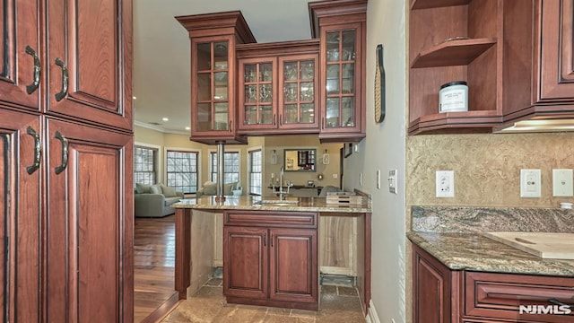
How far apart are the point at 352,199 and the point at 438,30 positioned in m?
1.50

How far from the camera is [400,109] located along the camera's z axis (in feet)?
4.46

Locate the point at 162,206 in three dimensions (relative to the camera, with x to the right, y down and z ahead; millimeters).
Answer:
(-3113, 1135, 6688)

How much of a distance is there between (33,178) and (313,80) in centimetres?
223

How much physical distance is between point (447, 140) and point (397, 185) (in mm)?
312

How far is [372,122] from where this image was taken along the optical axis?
204 centimetres

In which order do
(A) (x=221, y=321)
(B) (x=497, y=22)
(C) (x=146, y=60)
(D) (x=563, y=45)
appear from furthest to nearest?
(C) (x=146, y=60)
(A) (x=221, y=321)
(B) (x=497, y=22)
(D) (x=563, y=45)

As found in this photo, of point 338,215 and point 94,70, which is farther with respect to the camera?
point 338,215

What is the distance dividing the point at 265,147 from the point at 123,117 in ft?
21.8

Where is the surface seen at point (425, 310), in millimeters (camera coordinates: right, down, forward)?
(572, 616, 1101)

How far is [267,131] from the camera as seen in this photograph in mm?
2645

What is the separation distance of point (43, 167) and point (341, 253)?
2606 mm

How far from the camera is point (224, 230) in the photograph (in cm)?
236

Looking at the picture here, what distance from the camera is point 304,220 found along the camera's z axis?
2.25 m

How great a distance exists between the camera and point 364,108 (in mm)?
2348

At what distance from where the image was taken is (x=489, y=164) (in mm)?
1225

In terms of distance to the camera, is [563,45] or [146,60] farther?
[146,60]

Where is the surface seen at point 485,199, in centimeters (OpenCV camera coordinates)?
(92, 18, 123)

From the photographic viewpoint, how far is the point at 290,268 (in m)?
2.27

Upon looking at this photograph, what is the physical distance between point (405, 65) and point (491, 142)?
1.73ft

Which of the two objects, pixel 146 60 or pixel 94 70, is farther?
pixel 146 60

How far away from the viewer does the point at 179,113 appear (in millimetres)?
6465

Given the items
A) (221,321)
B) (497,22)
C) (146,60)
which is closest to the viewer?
(497,22)
